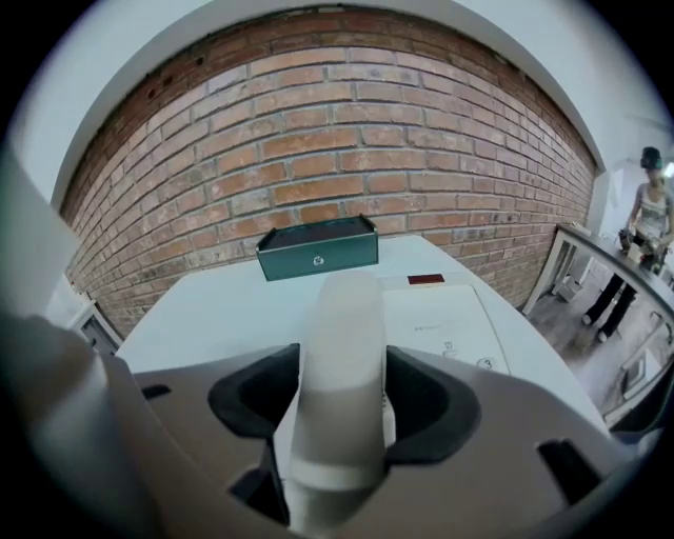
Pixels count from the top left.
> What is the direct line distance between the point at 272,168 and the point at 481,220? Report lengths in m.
Roughly 0.699m.
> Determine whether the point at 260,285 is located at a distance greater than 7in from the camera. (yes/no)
Yes.
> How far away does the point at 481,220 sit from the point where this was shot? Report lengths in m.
Roughly 0.453m.
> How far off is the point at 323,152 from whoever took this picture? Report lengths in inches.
Roughly 13.1in.
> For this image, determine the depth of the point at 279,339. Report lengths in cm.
Roughly 20.5cm.
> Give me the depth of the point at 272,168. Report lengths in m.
Roughly 0.338m.
